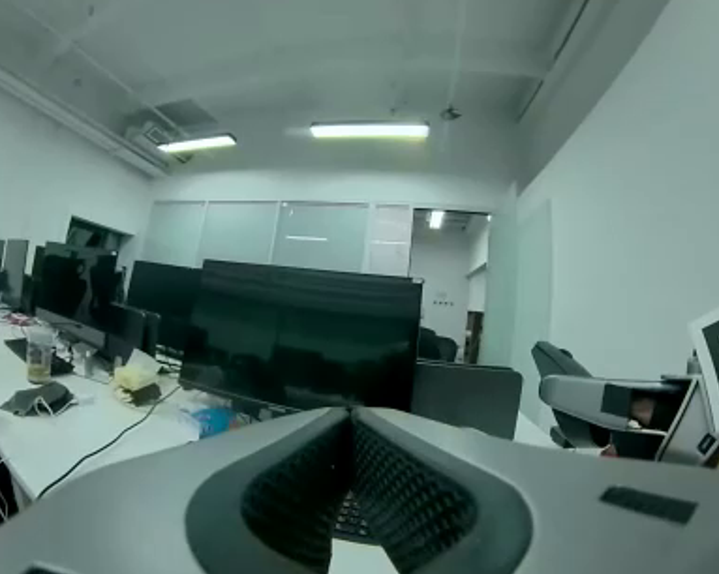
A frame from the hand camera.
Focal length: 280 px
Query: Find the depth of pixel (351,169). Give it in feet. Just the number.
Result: 13.2
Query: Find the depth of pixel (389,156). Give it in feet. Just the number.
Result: 12.9
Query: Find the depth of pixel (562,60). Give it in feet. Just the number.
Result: 7.5
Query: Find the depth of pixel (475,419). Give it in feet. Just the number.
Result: 2.5
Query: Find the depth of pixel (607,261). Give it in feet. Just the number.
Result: 5.5
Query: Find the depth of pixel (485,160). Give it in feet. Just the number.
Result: 12.2
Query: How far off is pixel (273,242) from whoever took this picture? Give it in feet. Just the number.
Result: 13.6
